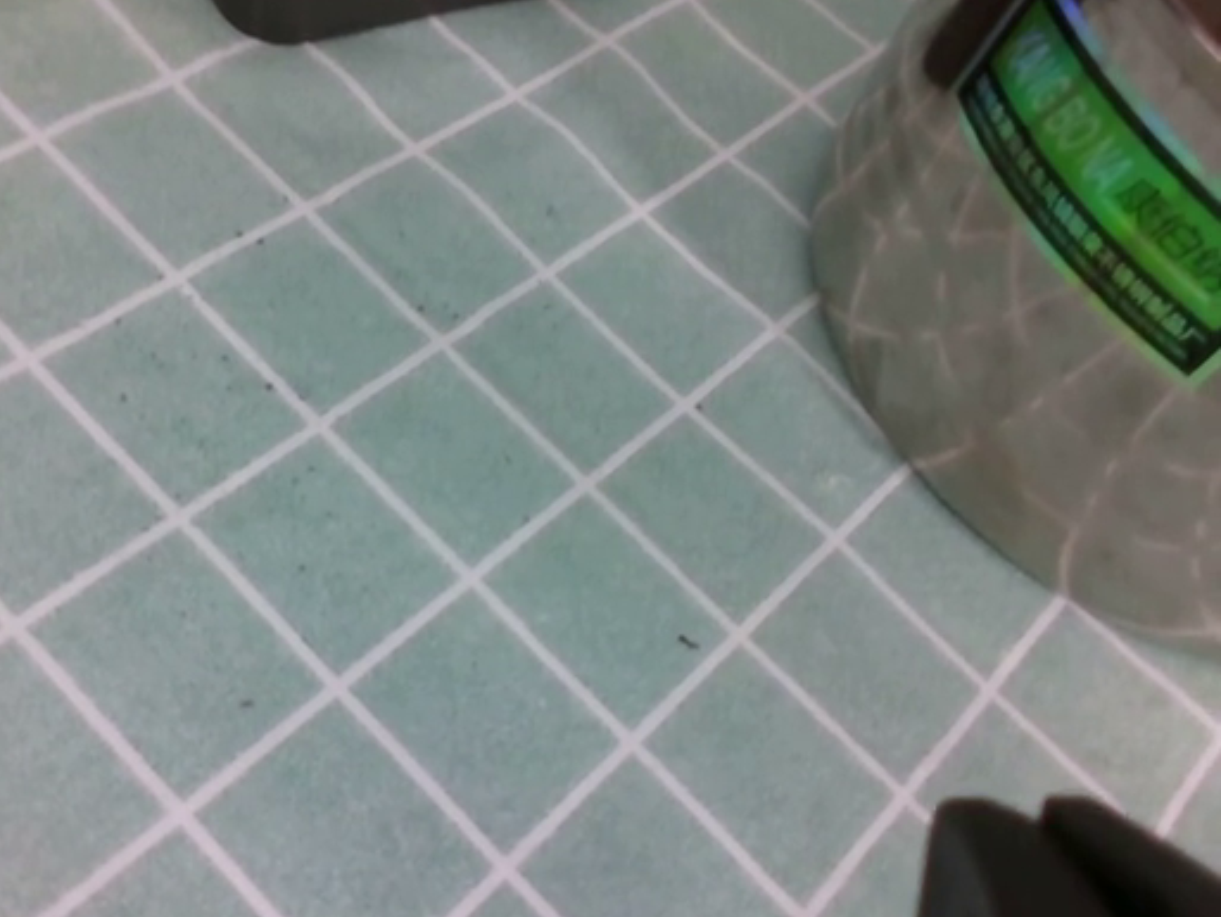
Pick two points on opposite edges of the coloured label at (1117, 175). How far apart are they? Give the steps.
Physical span ≈ 3.0 cm
Endpoints: (1039, 232), (1161, 144)
Apparent span = sqrt((1161 - 1039)^2 + (232 - 144)^2) = 150 px
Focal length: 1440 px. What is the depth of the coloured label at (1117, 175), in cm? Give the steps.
Depth = focal length * physical span / apparent span = 1440 * 3.0 / 150 = 28.8 cm
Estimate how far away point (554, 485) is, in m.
0.318
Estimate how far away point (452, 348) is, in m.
0.330
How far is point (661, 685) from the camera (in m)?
0.300
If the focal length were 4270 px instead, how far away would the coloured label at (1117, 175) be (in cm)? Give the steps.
Depth = focal length * physical span / apparent span = 4270 * 3.0 / 150 = 85.4 cm
